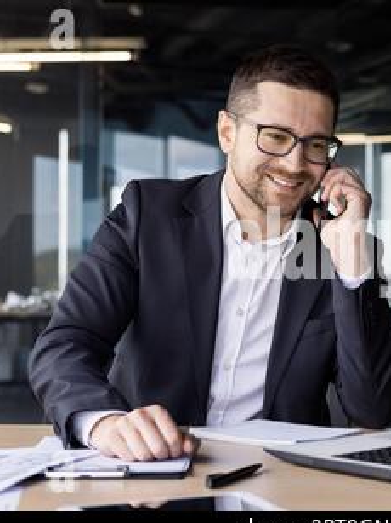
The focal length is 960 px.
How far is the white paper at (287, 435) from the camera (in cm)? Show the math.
Opposite edges: (188, 431), (366, 431)
Actual size across the view ≈ 33.0 cm
Apparent size = 366 − 188 = 178 px
Depth = focal length × actual size ÷ apparent size = 960 × 33.0 ÷ 178 = 178.0 cm
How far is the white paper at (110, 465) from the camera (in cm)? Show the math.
Opposite edges: (49, 467), (191, 466)
Actual size across the view ≈ 20.8 cm
Apparent size = √((191 − 49)² + (467 − 466)²) = 142 px
Depth = focal length × actual size ÷ apparent size = 960 × 20.8 ÷ 142 = 140.6 cm
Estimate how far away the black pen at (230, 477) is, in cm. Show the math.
Opposite edges: (205, 482), (261, 468)
Actual size across the view ≈ 8.0 cm
Apparent size = √((261 − 205)² + (482 − 468)²) = 58 px
Depth = focal length × actual size ÷ apparent size = 960 × 8.0 ÷ 58 = 132.4 cm
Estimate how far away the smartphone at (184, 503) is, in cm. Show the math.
Opposite edges: (58, 508), (281, 508)
Actual size across the view ≈ 27.6 cm
Apparent size = 281 − 58 = 223 px
Depth = focal length × actual size ÷ apparent size = 960 × 27.6 ÷ 223 = 118.8 cm
